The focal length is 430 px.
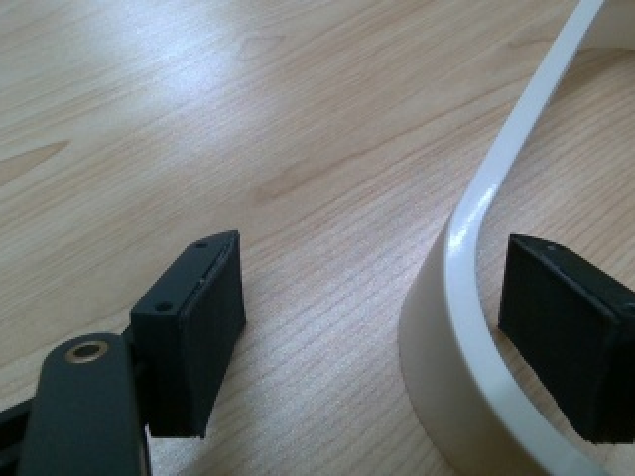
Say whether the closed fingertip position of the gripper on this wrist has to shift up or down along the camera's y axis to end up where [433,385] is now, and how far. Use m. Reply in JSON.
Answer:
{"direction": "down", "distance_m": 0.023}

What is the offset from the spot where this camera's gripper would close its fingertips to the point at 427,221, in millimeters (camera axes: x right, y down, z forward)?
(16, -11, 9)

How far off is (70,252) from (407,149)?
0.330 feet

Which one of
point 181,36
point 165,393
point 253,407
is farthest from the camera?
point 181,36

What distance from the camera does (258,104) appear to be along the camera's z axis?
0.472 ft

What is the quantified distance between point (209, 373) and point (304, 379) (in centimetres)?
3.4

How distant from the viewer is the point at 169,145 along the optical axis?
134 mm

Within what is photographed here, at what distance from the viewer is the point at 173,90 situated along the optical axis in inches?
5.80

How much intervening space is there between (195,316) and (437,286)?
0.04 meters

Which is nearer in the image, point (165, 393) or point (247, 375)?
point (165, 393)

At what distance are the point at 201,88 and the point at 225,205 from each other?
0.165ft

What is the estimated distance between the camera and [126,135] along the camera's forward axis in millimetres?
137

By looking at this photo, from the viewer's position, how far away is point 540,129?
0.14m

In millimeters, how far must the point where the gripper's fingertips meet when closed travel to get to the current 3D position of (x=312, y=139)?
48

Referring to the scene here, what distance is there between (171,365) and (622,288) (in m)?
0.07

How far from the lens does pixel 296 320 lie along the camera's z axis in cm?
10.6

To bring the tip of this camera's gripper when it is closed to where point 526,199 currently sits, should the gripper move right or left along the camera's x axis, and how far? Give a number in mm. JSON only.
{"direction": "right", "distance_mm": 47}

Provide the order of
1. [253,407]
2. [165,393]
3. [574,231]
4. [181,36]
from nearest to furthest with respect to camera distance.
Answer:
[165,393]
[253,407]
[574,231]
[181,36]

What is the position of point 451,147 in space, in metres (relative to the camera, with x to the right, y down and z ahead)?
(0.043, -0.029, 0.135)

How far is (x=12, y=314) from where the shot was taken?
0.11 meters

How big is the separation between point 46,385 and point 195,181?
0.269ft

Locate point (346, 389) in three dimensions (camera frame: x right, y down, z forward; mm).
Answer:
(7, 35, 98)

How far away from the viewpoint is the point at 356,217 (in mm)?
122

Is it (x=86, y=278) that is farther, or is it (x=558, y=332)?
(x=86, y=278)

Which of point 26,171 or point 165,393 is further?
point 26,171

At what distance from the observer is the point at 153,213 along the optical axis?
12.2 cm

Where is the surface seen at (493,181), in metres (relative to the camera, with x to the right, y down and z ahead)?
(0.033, -0.011, 0.080)
